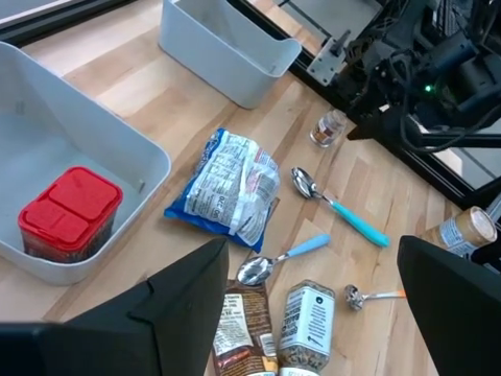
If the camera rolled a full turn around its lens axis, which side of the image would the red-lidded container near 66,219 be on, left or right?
left
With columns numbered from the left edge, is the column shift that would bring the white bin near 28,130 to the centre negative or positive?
positive
